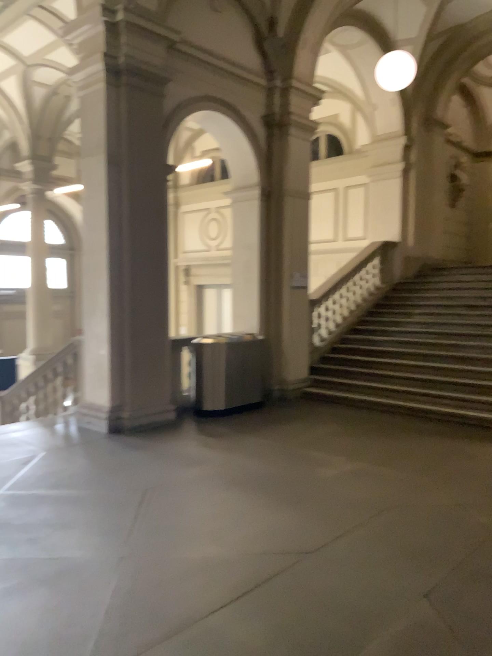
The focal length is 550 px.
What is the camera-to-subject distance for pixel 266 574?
3088 mm

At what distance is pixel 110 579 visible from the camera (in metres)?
3.02

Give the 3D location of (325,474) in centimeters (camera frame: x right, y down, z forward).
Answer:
(69, 132, 474)

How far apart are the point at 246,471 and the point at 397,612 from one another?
2.21 meters

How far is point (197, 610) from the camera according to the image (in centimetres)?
274

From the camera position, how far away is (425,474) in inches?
186

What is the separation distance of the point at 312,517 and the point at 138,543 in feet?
3.97

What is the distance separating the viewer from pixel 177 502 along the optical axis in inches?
162

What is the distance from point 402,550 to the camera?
3.36m

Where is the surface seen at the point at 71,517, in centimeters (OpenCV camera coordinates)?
(-121, 137, 383)

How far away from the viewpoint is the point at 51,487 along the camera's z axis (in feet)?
14.5

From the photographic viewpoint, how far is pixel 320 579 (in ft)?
9.96

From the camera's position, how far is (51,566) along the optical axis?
3.16 m

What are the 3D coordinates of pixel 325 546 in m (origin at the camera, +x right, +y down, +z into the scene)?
(0.50, 1.40, 3.43)
